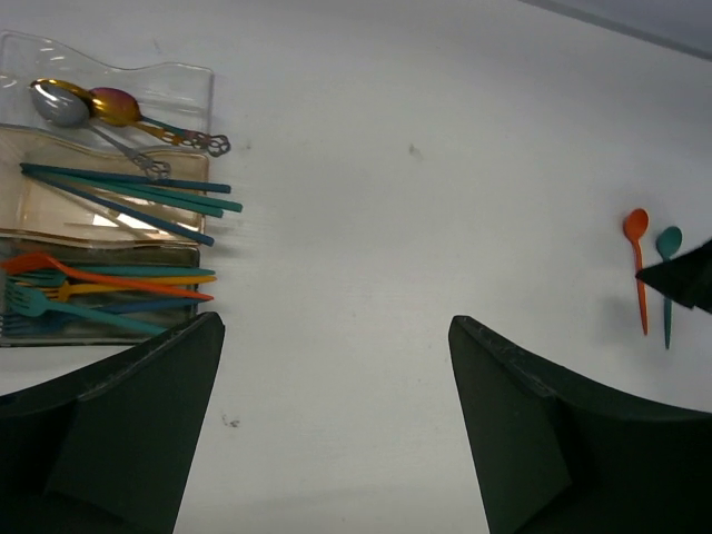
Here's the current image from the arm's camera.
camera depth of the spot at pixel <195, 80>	441mm
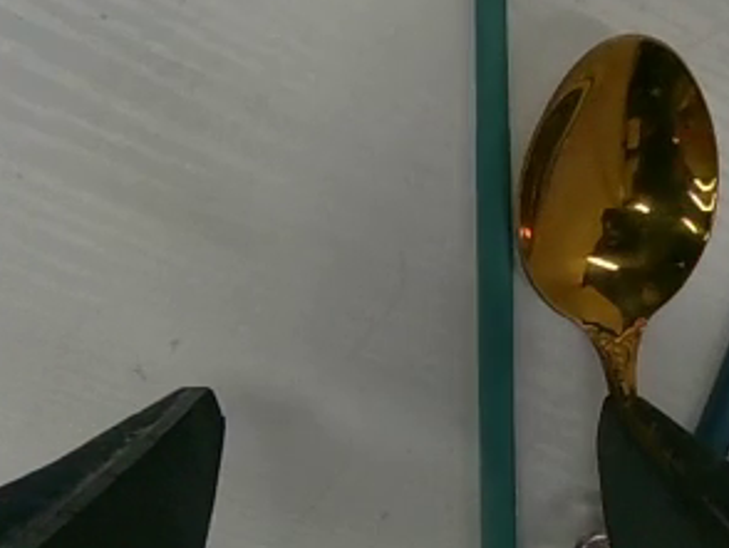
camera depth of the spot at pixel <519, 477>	181mm
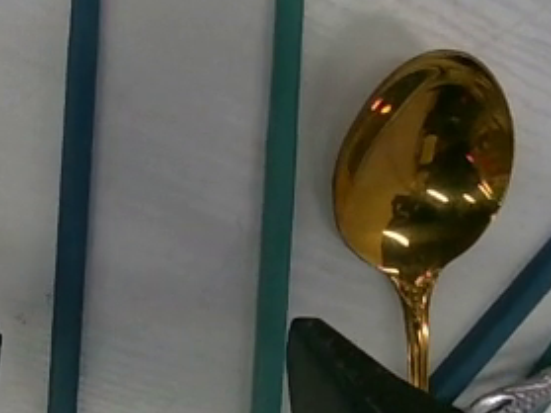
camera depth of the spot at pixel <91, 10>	136mm
